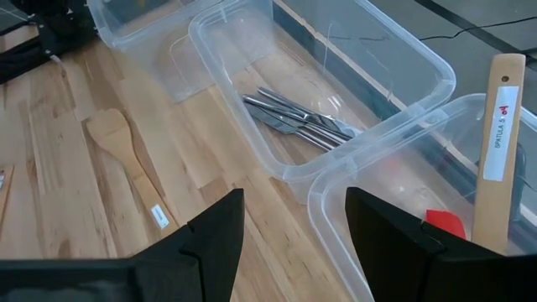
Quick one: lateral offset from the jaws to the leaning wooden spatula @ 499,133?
16.3cm to the right
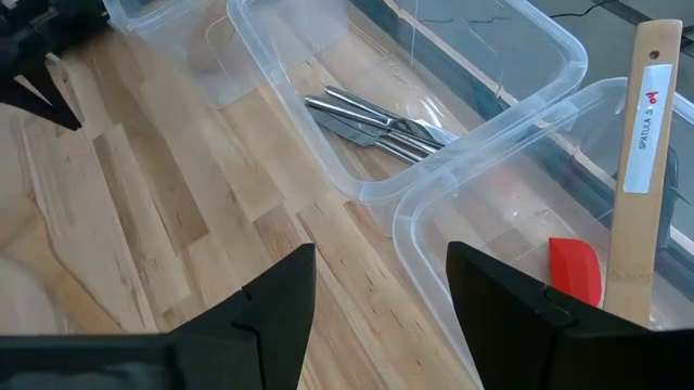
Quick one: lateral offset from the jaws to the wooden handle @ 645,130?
15.8cm to the right
